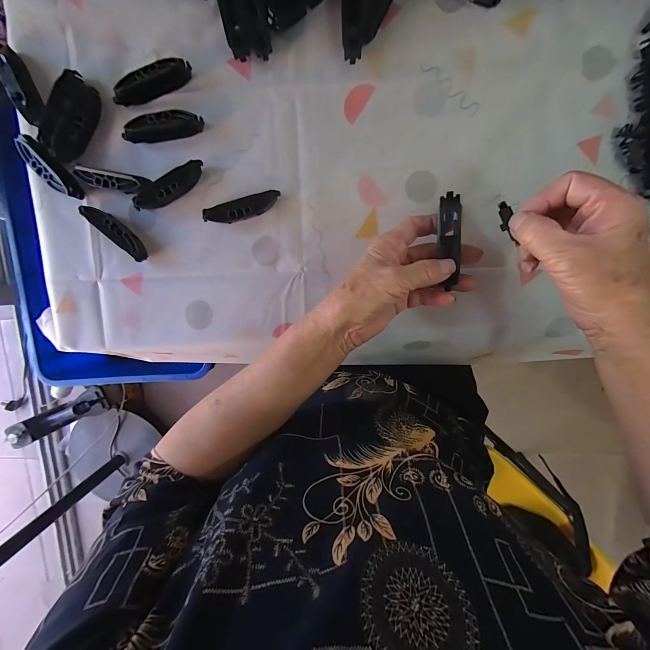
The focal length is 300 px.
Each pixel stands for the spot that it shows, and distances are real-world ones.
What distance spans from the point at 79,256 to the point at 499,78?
0.469 m

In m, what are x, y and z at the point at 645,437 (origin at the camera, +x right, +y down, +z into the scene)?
(0.243, 0.086, 0.225)

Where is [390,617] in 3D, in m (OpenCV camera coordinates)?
(0.035, 0.157, 0.159)

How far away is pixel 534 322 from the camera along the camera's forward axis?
0.307 metres

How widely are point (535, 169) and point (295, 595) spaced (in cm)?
39.6

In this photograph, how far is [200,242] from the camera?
0.321m

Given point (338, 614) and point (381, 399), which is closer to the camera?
point (338, 614)

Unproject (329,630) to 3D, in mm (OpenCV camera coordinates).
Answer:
(2, 154, 149)

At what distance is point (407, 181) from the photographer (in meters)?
0.301

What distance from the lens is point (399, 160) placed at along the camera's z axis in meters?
0.299

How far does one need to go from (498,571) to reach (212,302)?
33.0cm

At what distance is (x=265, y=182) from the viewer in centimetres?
30.8

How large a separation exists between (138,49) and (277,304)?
28.5cm

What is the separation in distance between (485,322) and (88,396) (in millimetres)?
1000

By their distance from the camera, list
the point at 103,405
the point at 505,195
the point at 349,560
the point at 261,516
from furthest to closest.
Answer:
the point at 103,405 > the point at 505,195 > the point at 261,516 > the point at 349,560

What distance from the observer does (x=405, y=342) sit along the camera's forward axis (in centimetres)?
33.6

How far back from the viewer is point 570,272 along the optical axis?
0.649 ft

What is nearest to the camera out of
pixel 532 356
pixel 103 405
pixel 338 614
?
pixel 338 614

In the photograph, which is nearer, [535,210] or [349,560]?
[349,560]

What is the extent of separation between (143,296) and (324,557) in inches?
11.99

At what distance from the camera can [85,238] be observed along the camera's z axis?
321 millimetres

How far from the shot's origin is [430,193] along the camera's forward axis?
0.984ft

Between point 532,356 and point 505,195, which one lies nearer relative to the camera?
point 505,195
